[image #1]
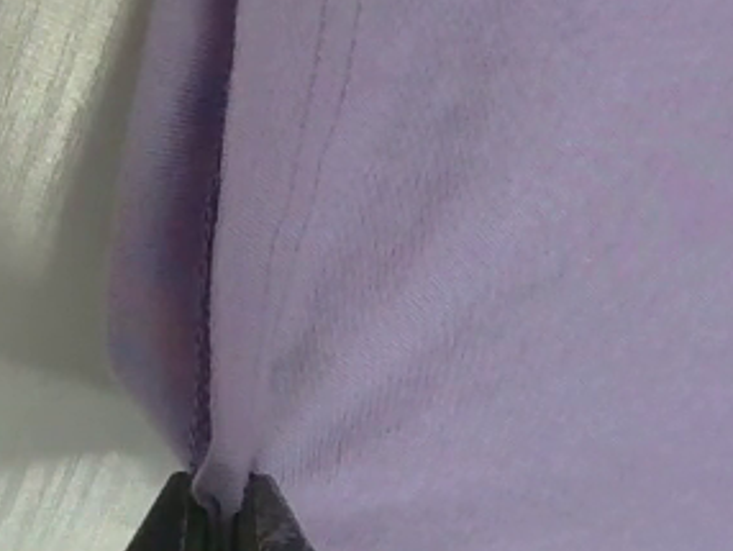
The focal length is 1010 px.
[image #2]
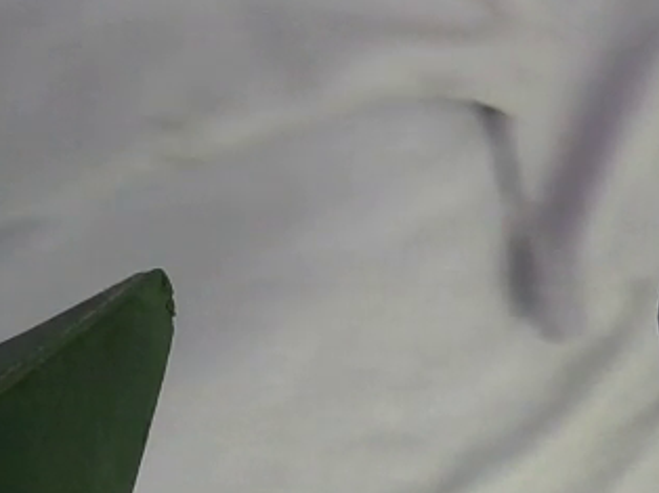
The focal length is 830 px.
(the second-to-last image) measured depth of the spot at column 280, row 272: 15 centimetres
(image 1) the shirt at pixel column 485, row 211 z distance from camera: 17 centimetres
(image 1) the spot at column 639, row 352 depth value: 20 centimetres
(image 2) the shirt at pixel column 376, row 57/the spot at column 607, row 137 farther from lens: the spot at column 607, row 137
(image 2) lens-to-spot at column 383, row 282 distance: 25 centimetres
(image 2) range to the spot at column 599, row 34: 26 centimetres
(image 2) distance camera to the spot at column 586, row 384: 30 centimetres
